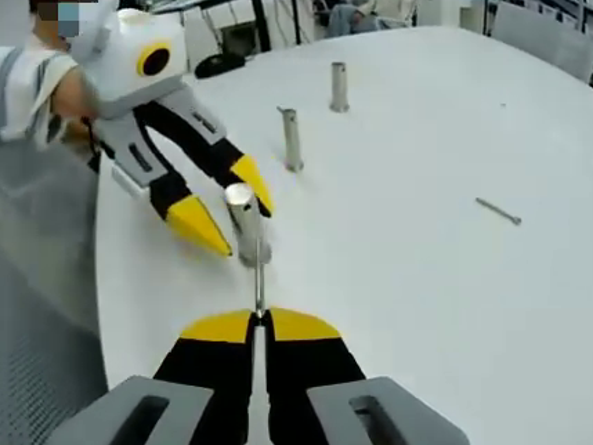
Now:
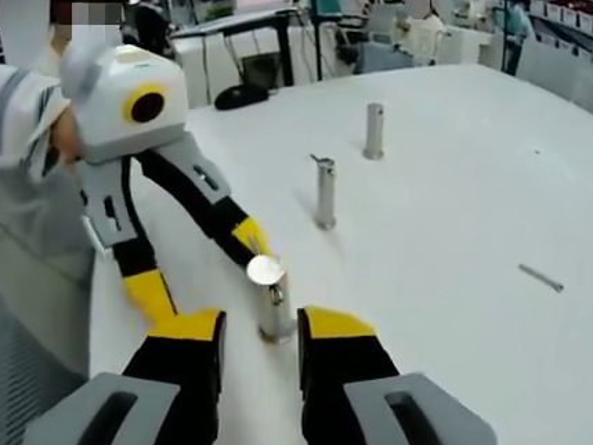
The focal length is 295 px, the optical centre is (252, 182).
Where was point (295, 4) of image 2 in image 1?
out of view
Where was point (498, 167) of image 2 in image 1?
[461, 117]
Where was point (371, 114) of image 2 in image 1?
[335, 71]
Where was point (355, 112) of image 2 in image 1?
[325, 72]
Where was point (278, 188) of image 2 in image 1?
[254, 141]
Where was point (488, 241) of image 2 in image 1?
[446, 178]
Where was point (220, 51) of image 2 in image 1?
[198, 24]
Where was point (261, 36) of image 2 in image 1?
[238, 7]
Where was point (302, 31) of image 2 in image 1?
out of view
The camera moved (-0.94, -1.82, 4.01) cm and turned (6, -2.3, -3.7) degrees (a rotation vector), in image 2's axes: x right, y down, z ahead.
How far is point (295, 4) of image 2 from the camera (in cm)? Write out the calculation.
In image 1: out of view, so can't triangulate
Estimated depth ~ 64.4 cm
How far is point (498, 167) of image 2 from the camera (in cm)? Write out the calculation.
In image 1: (461, 117)
Lens distortion: too large to triangulate
Estimated depth ~ 27.7 cm
